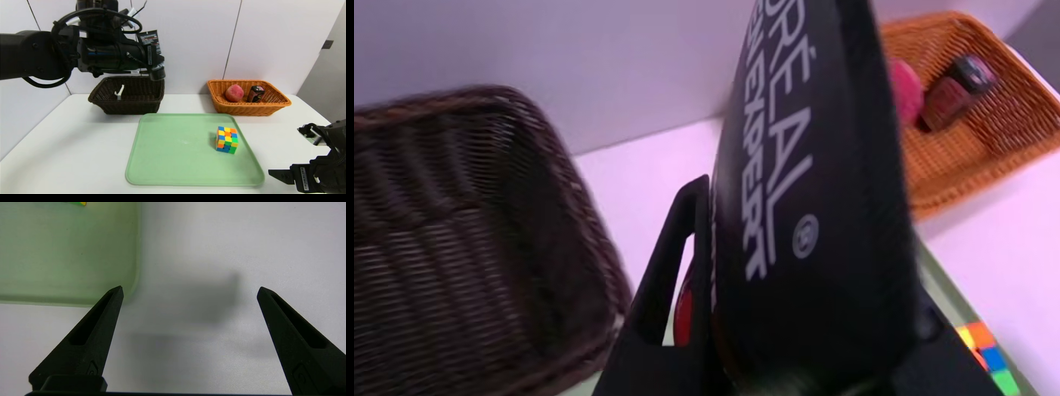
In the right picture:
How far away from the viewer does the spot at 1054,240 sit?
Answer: Approx. 0.514 m.
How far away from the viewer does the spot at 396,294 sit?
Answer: Approx. 0.335 m.
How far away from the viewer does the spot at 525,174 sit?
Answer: Approx. 0.341 m.
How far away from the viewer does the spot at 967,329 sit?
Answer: Approx. 0.362 m.
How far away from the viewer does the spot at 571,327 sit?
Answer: Approx. 0.328 m.
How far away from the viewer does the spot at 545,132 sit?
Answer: Approx. 0.319 m.
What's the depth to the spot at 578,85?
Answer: Approx. 0.373 m.
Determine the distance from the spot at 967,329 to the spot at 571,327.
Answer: Approx. 0.294 m.
